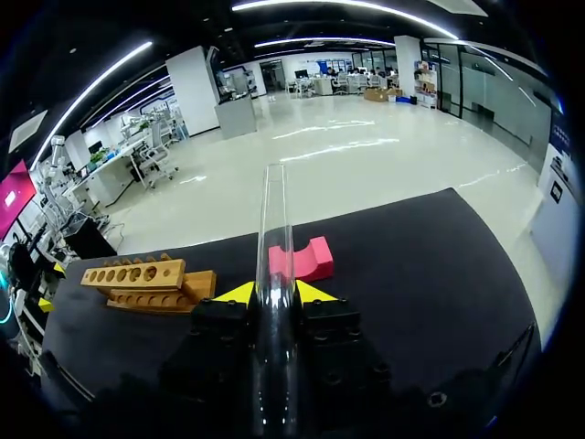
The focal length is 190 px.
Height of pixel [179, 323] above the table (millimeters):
0
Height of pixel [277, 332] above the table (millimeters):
120
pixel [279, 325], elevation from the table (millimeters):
121
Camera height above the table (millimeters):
226
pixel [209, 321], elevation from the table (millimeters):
146
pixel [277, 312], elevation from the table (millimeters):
122
